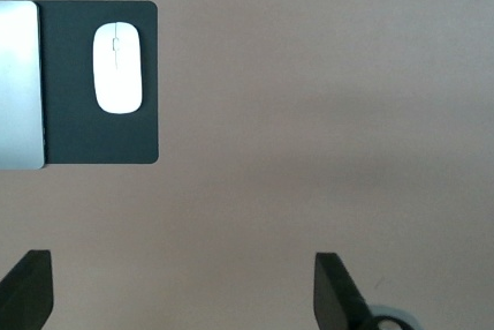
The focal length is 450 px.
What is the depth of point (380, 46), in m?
0.58
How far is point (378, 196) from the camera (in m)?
0.60
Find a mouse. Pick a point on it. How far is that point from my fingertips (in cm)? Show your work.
Where the fingertips would meet: at (182, 275), depth ≈ 16.4 cm
Mouse: at (116, 44), depth ≈ 55.3 cm
Ahead = object depth - fingertip depth = 55.3 - 16.4 = 38.9 cm
Right of the fingertips ≈ -10.6 cm
Down from the fingertips ≈ -13.9 cm
Distance = √(ahead² + right² + down²) = √(38.9² + (-10.6)² + (-13.9)²) = 42.6 cm
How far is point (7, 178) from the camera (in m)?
0.58
